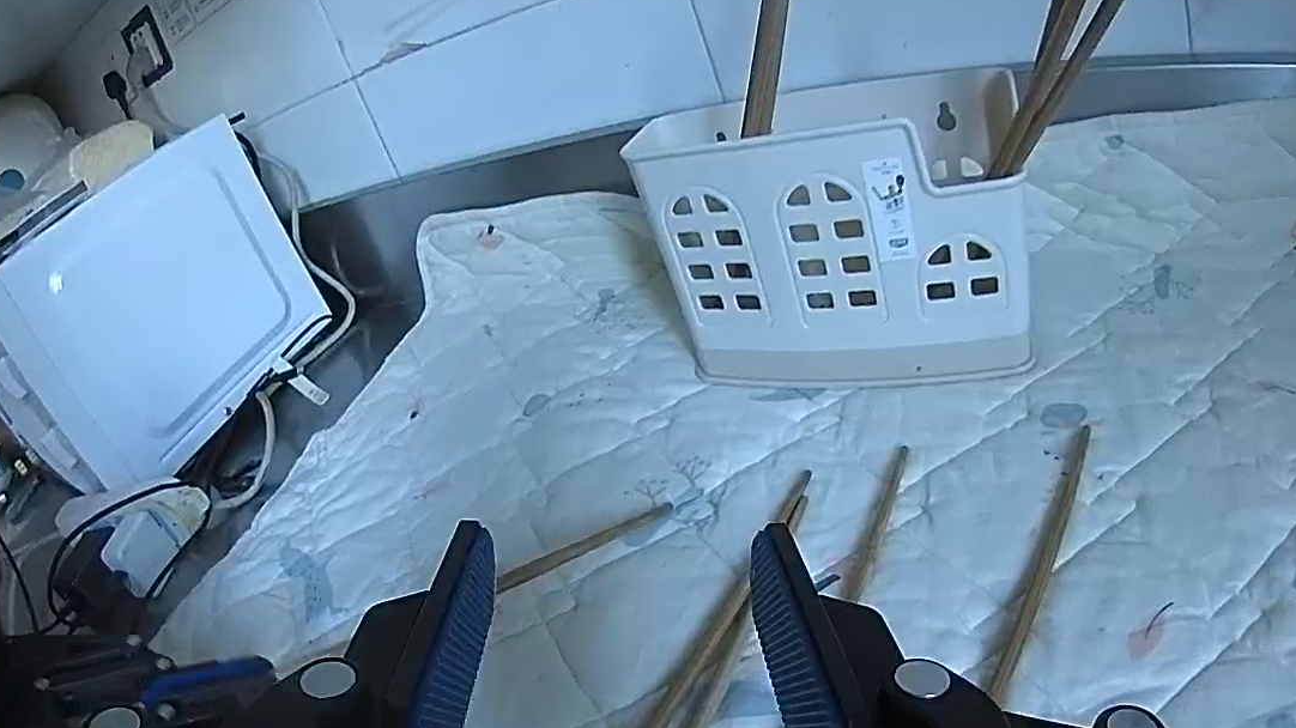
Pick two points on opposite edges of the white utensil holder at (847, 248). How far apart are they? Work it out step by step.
Physical size ≈ 15.5 cm
Opposite edges: (815, 89), (852, 383)
Size in the image = √((852 − 815)² + (383 − 89)²) = 296 px
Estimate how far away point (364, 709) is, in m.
0.076
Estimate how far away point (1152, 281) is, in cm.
34.7
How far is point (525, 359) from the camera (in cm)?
51.9
